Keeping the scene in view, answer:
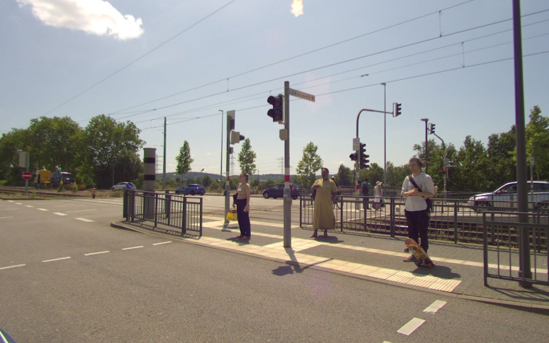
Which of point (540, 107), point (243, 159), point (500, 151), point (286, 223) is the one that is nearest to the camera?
point (286, 223)

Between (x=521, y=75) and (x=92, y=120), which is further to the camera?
(x=92, y=120)

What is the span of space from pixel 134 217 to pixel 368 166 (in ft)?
39.6

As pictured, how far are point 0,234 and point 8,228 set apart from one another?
4.35ft

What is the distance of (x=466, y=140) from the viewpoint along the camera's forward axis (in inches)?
2311

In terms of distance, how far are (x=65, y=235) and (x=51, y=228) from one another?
1.86 meters

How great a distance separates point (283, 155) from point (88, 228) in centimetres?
634

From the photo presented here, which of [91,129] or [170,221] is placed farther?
[91,129]

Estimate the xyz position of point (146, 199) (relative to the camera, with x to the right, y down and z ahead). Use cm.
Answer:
(-453, 96, 1216)

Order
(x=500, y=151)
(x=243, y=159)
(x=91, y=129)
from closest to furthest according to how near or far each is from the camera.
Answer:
(x=243, y=159)
(x=500, y=151)
(x=91, y=129)

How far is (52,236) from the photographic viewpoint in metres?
8.70

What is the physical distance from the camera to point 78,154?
67.0 m

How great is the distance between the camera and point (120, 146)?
2658 inches

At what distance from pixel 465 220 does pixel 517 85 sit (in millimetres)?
3623

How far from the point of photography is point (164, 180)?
58302 millimetres

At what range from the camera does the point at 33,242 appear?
25.8 ft

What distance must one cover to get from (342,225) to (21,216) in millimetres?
12995

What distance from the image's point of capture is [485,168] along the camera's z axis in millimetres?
52653

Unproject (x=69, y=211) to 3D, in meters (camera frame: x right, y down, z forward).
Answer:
(-9.23, 1.76, 15.48)

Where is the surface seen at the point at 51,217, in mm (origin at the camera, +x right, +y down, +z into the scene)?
(-8513, 1711, 13122)

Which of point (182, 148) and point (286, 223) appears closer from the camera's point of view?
point (286, 223)

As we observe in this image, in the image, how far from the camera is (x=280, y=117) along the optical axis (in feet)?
23.3

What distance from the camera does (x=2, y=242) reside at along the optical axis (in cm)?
776
